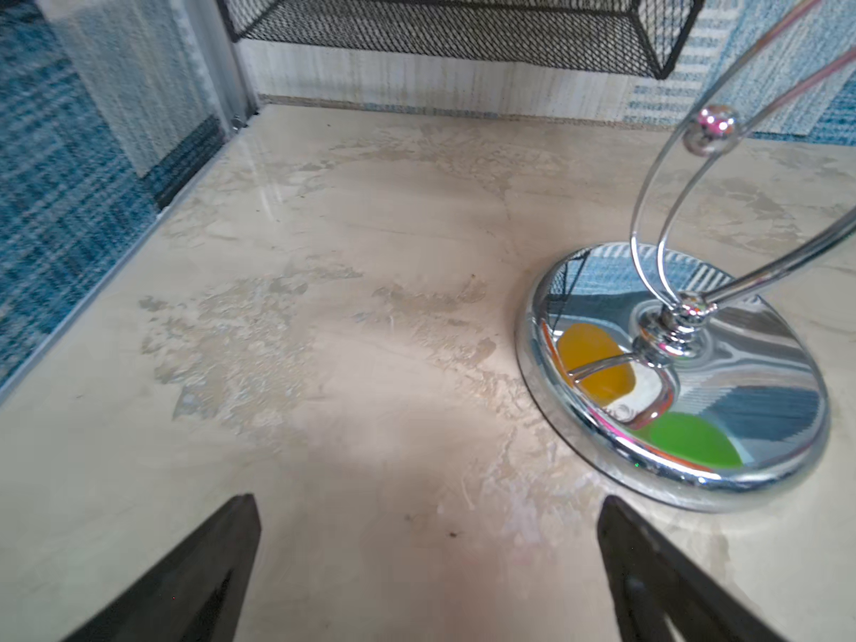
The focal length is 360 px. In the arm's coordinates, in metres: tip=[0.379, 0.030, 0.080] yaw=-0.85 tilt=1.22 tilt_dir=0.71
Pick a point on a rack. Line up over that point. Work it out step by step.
Rack: at (675, 377)
Where the gripper would land: (423, 566)
Error right in the image: about 0.118 m
Error up in the image: about 0.066 m
Image right, in the arm's axes = (cos(yaw), sin(yaw)) = (cos(-0.85), sin(-0.85)) = (0.660, -0.751)
Image up, in the arm's axes = (-sin(yaw), cos(yaw)) = (0.751, 0.660)
Move = error right * image right + error up * image up = 0.118 * (0.660, -0.751) + 0.066 * (0.751, 0.660) = (0.127, -0.045) m
New position = tip + move = (0.379, 0.030) + (0.127, -0.045) = (0.506, -0.015) m
Distance to move = sqrt(0.127^2 + (-0.045)^2) = 0.135 m
Already lined up (within 0.02 m)? 0.135 >= 0.02, so no
